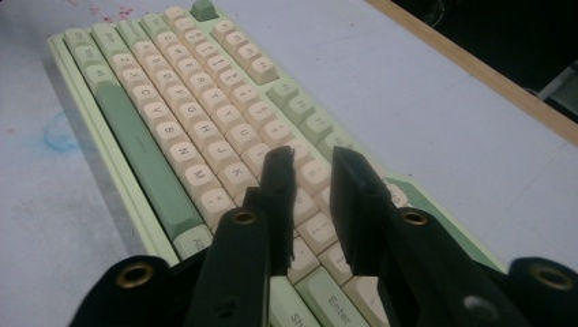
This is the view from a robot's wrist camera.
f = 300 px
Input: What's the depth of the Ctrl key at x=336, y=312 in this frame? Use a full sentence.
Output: From where the picture was taken, the Ctrl key at x=336, y=312 is about 13.3 cm away.
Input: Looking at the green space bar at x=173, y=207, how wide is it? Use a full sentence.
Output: The green space bar at x=173, y=207 has a width of 1.7 cm.
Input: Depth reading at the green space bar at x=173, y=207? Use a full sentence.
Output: Relative to the camera, the green space bar at x=173, y=207 sits at a depth of 15.0 cm.
